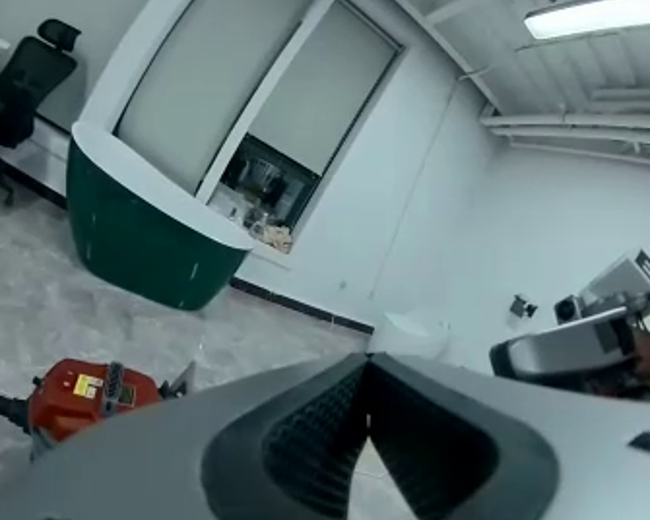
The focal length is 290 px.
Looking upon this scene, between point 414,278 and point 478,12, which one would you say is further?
point 414,278

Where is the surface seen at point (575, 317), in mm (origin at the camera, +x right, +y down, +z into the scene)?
(202, 55, 193)

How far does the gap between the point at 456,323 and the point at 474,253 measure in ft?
2.334

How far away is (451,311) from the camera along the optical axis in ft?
8.733

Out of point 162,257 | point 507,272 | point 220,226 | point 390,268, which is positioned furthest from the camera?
point 390,268

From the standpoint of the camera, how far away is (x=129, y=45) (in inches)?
61.13

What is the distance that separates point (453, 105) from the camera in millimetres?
2456

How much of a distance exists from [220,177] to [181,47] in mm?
1059

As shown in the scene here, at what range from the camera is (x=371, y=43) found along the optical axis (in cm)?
218.0

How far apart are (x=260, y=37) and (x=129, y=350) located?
7.466ft

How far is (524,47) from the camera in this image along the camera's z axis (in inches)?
64.98

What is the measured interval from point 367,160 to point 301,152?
0.578m

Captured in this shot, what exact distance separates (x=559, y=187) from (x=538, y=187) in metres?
0.215

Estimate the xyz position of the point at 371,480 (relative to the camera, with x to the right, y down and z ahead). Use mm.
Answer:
(193, 1069, 1266)

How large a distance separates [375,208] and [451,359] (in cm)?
154.1

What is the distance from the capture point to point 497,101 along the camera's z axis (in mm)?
2402

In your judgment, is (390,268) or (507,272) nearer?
(507,272)

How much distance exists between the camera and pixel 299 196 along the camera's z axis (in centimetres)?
258.0

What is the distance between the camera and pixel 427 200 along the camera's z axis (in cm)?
273.5

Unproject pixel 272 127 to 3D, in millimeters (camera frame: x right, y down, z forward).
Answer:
(-453, -1082, 2260)

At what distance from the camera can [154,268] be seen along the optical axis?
61.57 inches

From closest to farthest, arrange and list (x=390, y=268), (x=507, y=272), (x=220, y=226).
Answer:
(x=220, y=226), (x=507, y=272), (x=390, y=268)

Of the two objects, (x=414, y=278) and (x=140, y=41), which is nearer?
(x=140, y=41)
